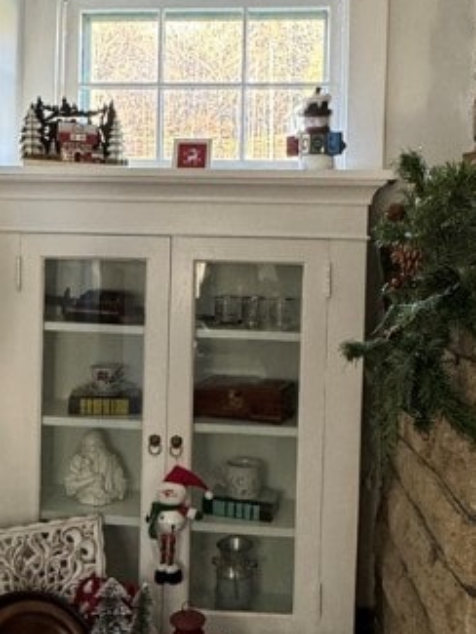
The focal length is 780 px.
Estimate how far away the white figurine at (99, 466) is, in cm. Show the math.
Endpoints: (95, 430), (95, 512)
Physical size ≈ 22.0 cm
Apparent size = 512 - 430 = 82 px
Distance = focal length * physical size / apparent size = 780 * 22.0 / 82 = 209.3 cm
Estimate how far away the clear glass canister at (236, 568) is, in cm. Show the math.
Endpoints: (236, 534), (236, 611)
Physical size ≈ 20.4 cm
Apparent size = 611 - 534 = 77 px
Distance = focal length * physical size / apparent size = 780 * 20.4 / 77 = 206.6 cm
